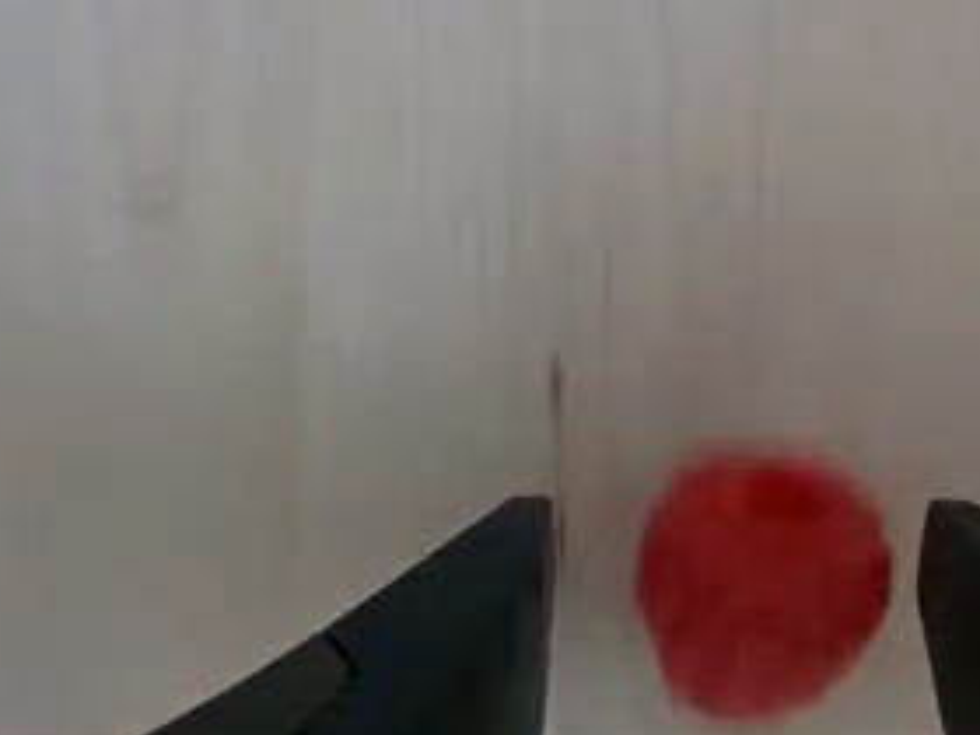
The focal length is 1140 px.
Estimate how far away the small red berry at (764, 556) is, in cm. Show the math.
Real span ≈ 3.0 cm
Edge pixels: (753, 724), (772, 452)
Span in pixels = √((772 - 753)² + (724 - 452)²) = 273 px
Distance from the camera = focal length × real span / span in pixels = 1140 × 3.0 / 273 = 12.5 cm
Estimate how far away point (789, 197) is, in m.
0.13
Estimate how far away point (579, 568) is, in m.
0.13
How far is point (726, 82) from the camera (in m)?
0.13
